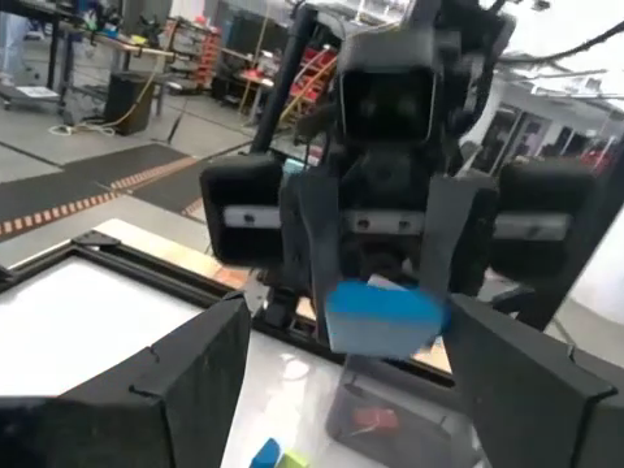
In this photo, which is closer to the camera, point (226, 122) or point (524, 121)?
point (524, 121)

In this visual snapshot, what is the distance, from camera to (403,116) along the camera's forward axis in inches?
7.72

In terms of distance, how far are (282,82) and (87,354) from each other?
2.578 feet

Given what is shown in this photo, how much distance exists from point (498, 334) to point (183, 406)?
58 mm

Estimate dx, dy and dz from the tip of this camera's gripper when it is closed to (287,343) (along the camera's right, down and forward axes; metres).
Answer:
(-0.048, 0.157, 0.568)

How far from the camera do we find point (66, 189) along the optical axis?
272.5 centimetres

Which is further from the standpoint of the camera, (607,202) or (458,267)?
(607,202)

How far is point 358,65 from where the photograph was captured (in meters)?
0.18

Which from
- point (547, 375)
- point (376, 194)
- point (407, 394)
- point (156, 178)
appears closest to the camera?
point (547, 375)

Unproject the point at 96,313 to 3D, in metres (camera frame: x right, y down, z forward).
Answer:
(-0.309, 0.115, 0.598)

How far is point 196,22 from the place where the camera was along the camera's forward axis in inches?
207.94

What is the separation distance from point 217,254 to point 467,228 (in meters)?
0.13

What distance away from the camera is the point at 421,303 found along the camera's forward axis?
0.12 m

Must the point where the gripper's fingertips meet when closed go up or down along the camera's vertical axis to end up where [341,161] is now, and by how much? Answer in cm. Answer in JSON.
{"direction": "up", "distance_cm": 5.6}

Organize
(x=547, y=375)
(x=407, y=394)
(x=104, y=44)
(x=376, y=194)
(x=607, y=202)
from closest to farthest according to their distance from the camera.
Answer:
1. (x=547, y=375)
2. (x=376, y=194)
3. (x=607, y=202)
4. (x=407, y=394)
5. (x=104, y=44)

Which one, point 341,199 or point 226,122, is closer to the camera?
point 341,199

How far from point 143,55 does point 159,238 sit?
435.4 centimetres

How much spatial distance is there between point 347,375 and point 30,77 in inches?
195.37

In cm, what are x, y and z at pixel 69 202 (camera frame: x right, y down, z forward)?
(-150.1, -19.7, 258.0)

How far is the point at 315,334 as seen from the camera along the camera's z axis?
0.69 metres

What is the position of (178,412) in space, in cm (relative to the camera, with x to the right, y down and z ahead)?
(-2.0, 2.7, 6.3)

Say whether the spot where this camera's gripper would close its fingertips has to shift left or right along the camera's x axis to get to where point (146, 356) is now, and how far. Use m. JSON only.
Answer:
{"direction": "left", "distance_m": 0.037}

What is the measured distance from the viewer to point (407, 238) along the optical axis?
0.688ft

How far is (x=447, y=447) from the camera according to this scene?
1.897ft

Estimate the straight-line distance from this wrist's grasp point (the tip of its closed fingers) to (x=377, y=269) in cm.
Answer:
10.9

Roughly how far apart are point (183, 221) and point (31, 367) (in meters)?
2.45

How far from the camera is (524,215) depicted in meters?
0.20
